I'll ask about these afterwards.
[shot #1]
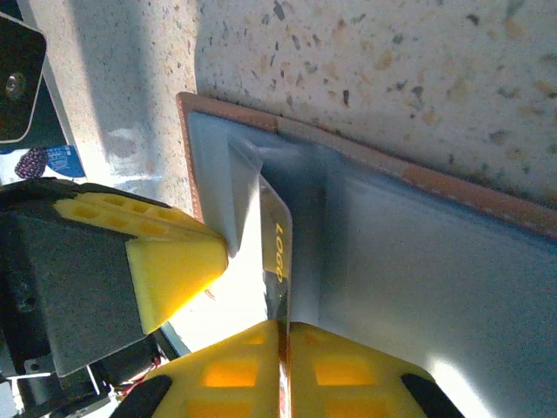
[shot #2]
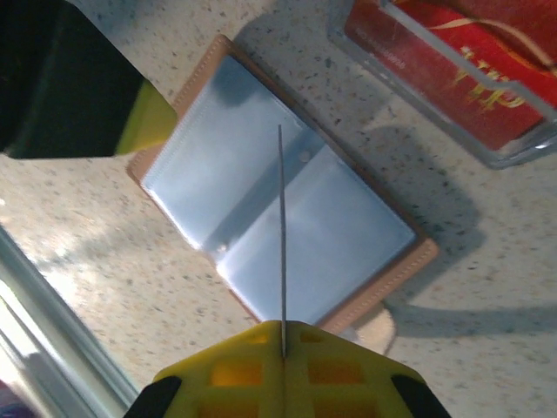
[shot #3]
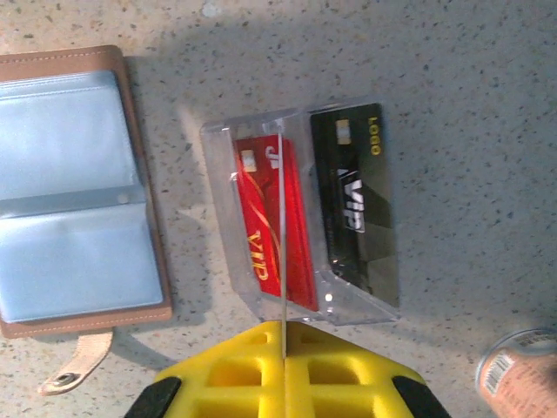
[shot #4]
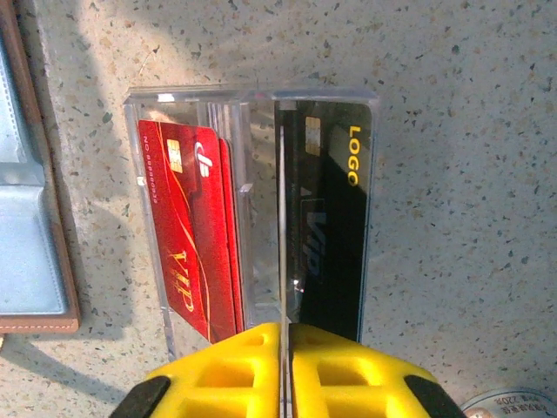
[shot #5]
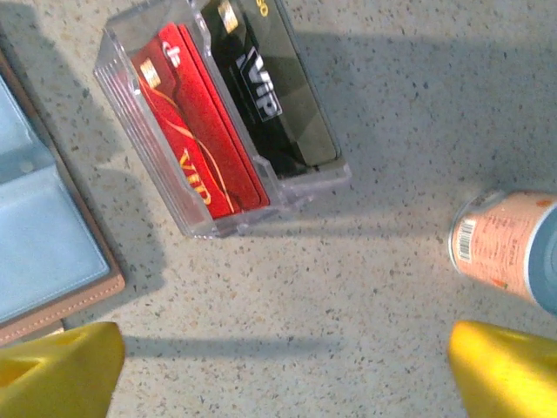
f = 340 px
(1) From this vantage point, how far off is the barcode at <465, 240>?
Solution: 9.2 inches.
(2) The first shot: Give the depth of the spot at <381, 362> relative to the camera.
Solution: 2.7 inches.
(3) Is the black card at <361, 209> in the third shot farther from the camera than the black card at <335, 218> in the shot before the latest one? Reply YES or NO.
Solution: YES.
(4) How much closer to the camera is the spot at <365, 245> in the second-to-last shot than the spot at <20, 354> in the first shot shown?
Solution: 1.3 inches.
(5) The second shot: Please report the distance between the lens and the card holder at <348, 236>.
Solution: 6.6 inches.
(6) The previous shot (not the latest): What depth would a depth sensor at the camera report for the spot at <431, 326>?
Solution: 7.2 inches.
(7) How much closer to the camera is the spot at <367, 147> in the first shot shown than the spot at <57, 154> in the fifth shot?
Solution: 3.9 inches.
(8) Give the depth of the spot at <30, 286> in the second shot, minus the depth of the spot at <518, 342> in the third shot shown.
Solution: 1.9 inches.
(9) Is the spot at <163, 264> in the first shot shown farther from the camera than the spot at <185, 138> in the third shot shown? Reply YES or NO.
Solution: NO.
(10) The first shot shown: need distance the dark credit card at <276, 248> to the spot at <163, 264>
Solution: 1.7 inches.
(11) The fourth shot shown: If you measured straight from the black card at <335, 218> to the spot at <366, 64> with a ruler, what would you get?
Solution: 2.9 inches.
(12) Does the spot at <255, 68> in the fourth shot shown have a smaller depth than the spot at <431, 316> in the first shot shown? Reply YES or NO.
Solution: NO.
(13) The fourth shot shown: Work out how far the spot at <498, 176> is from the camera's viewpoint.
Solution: 6.1 inches.
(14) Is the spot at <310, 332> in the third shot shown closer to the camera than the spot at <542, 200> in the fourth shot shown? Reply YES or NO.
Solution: YES.
